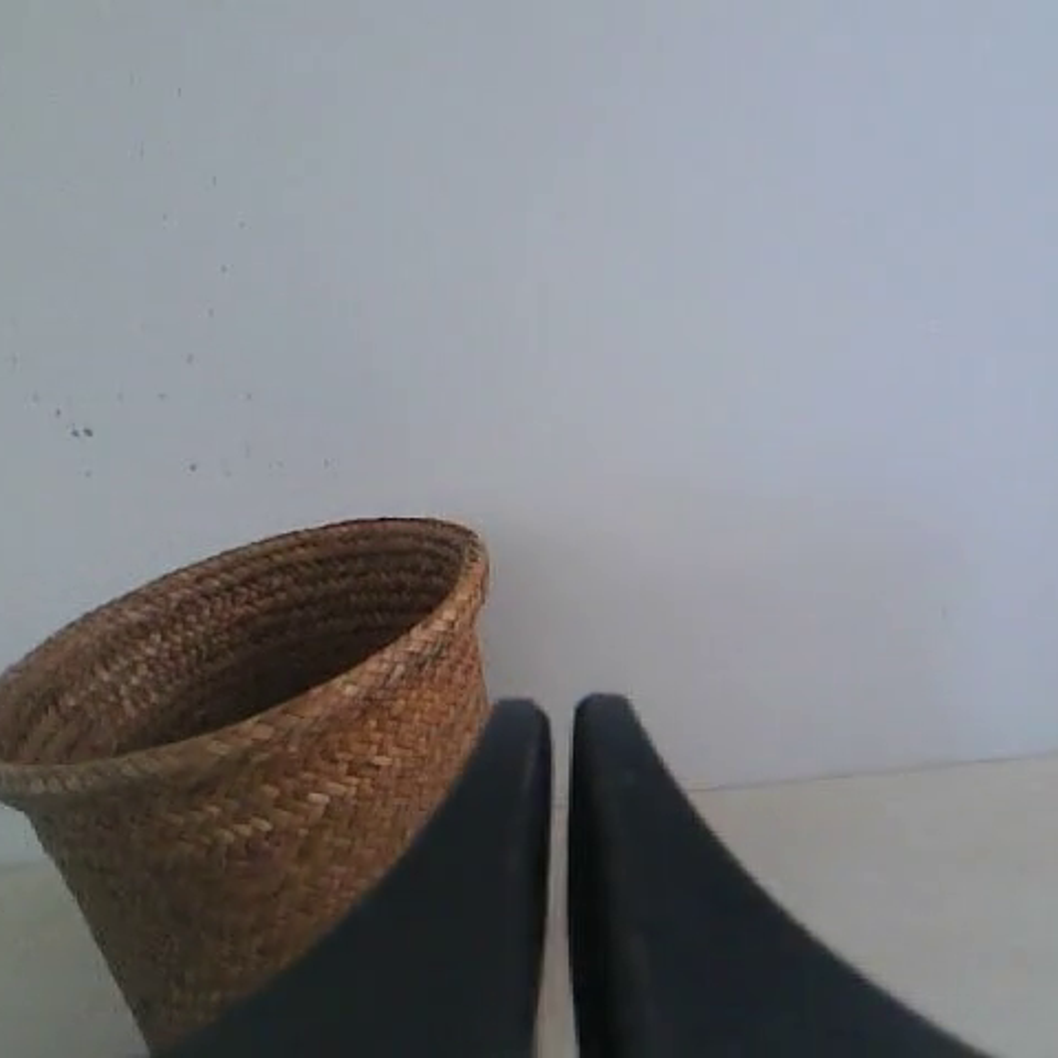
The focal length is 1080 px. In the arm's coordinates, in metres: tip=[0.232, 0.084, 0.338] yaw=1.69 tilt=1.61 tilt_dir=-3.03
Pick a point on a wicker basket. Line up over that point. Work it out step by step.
Wicker basket: at (241, 728)
Where the gripper would land: below the picture
Offset right in the picture ≈ -0.168 m
Offset up in the picture ≈ 0.284 m
Picture right, in the arm's axes = (cos(yaw), sin(yaw)) = (cos(1.69), sin(1.69)) = (-0.119, 0.993)
Picture up, in the arm's axes = (-sin(yaw), cos(yaw)) = (-0.993, -0.119)
Move = offset right × picture right + offset up × picture up = -0.168 × (-0.119, 0.993) + 0.284 × (-0.993, -0.119) = (-0.262, -0.201) m
New position = tip + move = (0.232, 0.084) + (-0.262, -0.201) = (-0.030, -0.117) m
Length of the move = √((-0.262)² + (-0.201)²) = 0.330 m
Lined up before the move (within 0.02 m)? 0.330 ≥ 0.02, so no
